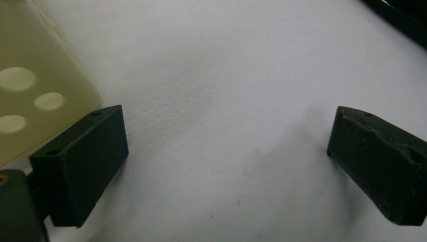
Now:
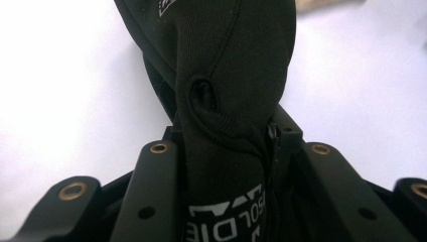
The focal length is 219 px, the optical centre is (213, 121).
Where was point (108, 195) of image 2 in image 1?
on the gripper
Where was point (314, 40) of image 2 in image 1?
out of view
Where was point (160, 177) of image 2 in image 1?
on the gripper
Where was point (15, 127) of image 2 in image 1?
out of view
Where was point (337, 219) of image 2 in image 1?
on the gripper
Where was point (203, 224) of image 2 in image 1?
out of view
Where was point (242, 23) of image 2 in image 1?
out of view
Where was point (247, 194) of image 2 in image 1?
out of view
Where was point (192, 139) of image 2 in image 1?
out of view
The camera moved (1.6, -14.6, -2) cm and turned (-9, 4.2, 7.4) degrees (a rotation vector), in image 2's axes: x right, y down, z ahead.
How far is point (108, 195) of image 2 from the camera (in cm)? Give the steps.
In image 1: it moves with the camera, so can't triangulate
Depth by eye ~ 6.9 cm
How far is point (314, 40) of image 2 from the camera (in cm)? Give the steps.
In image 1: out of view, so can't triangulate
Depth by eye ~ 18.0 cm
